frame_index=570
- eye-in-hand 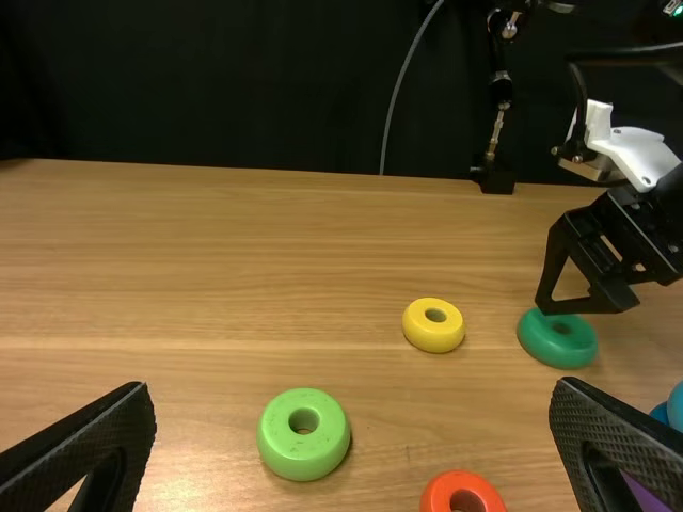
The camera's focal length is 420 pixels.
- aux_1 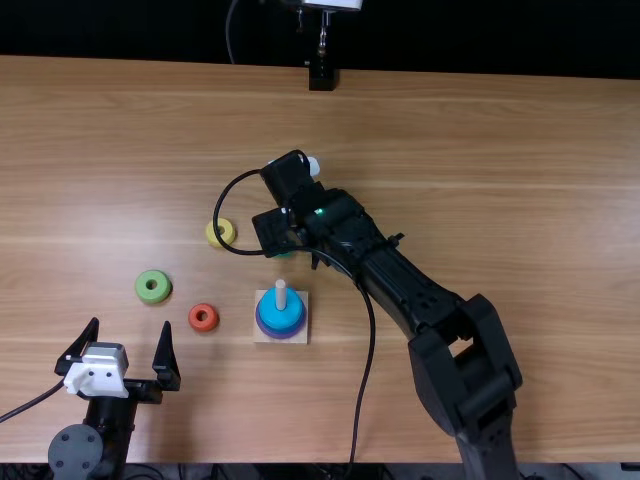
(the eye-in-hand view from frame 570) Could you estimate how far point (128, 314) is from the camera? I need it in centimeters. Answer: Roughly 32.6 centimeters.
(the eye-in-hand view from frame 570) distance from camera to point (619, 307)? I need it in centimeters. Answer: Roughly 24.1 centimeters.
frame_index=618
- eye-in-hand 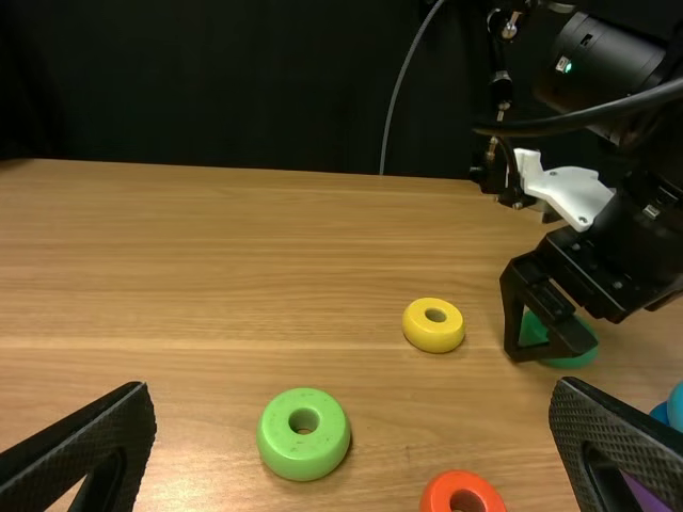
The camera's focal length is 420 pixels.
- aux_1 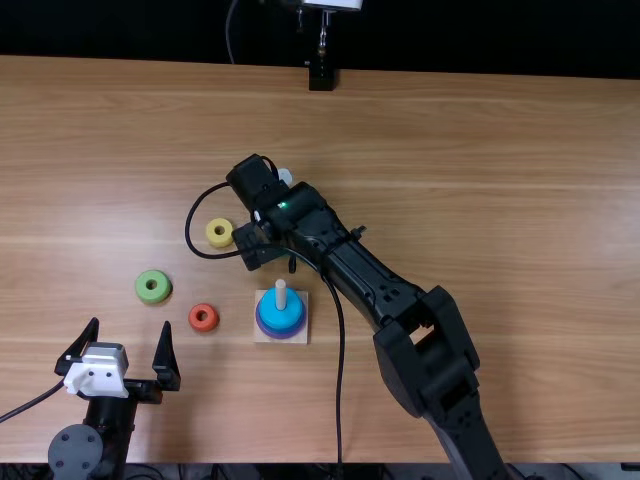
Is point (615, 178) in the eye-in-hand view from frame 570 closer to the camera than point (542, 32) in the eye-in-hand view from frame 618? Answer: Yes.
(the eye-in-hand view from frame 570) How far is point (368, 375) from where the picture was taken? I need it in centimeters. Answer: Roughly 29.3 centimeters.
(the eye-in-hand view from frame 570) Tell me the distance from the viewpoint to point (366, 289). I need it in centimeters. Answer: Roughly 37.9 centimeters.
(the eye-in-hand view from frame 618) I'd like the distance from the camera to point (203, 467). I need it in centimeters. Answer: Roughly 22.7 centimeters.
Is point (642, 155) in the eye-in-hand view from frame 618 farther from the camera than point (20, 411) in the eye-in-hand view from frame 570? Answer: No.
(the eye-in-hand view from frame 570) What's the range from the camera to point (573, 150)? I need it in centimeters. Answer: Roughly 29.6 centimeters.
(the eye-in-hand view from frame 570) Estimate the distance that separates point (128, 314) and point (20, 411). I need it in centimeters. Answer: Roughly 9.5 centimeters.
